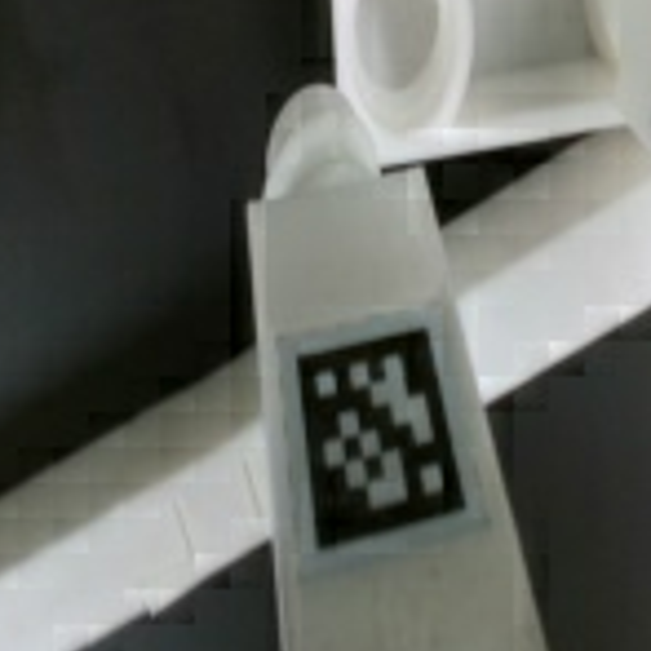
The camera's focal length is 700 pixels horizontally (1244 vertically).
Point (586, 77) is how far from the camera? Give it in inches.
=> 7.2
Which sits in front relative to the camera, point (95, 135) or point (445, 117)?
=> point (445, 117)
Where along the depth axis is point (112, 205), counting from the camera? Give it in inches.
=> 8.0
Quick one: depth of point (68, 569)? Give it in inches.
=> 7.7
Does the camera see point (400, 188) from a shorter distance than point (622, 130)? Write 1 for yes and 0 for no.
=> 1
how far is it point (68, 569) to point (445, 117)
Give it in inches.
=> 4.8
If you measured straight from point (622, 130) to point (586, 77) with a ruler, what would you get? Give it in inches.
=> 0.8
